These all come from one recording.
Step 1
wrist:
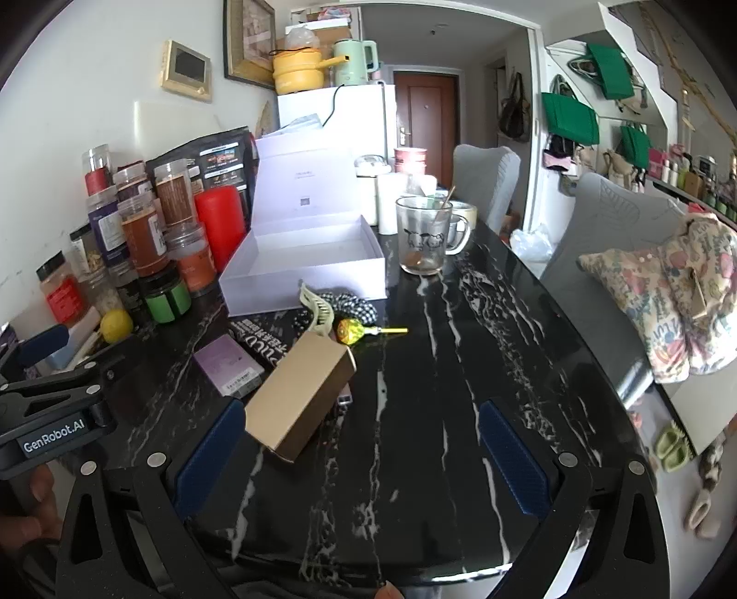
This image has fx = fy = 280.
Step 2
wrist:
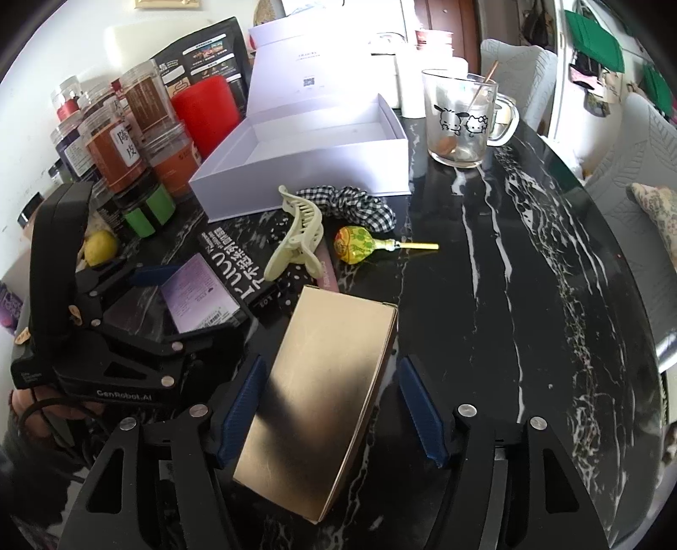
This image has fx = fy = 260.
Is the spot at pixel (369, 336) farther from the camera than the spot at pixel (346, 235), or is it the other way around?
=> The spot at pixel (346, 235) sits farther back.
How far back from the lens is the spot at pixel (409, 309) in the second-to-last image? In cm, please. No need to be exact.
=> Somewhere near 36 cm.
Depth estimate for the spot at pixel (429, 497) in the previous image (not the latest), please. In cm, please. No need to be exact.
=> Depth: 17 cm.
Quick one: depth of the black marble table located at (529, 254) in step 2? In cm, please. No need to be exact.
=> Looks like 17 cm.
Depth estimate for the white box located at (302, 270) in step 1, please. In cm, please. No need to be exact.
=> The depth is 35 cm.
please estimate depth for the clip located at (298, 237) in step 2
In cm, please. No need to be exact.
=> Depth: 17 cm.
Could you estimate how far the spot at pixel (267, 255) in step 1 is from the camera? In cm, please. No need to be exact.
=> 53 cm from the camera.
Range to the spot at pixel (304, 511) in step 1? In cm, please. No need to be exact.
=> Estimated at 17 cm.
